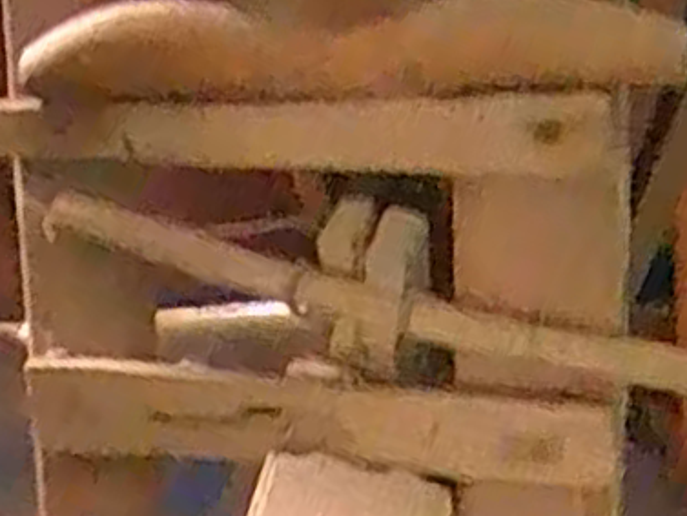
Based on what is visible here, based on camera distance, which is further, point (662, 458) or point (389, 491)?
point (662, 458)

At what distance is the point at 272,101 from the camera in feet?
1.38

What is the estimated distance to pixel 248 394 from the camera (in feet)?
1.49

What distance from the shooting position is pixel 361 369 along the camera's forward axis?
0.43 meters

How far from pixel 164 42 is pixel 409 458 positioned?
168 mm

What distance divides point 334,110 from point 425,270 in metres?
0.06

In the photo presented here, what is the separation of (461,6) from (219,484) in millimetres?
201

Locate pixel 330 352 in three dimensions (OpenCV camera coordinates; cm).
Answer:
(-0.4, 3.4, 43.6)

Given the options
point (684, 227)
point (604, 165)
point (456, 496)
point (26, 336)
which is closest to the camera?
point (604, 165)

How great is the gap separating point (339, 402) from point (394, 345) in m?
0.03

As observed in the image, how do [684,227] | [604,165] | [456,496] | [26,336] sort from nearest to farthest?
1. [604,165]
2. [456,496]
3. [26,336]
4. [684,227]

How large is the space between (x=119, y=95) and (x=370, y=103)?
0.09 m

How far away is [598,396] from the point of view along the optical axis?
411 mm

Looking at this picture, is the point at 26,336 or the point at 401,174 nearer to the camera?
the point at 401,174

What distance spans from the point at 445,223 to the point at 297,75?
0.07 meters

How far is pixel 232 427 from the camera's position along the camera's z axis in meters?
0.46

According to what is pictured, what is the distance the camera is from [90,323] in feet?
1.55

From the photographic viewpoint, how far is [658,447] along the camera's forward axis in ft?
3.48

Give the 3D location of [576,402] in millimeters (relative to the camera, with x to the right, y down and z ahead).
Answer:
(80, 49, 415)

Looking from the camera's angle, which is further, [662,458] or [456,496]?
[662,458]

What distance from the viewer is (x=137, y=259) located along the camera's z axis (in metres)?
0.46

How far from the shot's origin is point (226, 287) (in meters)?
0.45

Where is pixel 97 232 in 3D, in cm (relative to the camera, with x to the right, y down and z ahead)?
(-9.1, -0.9, 45.9)
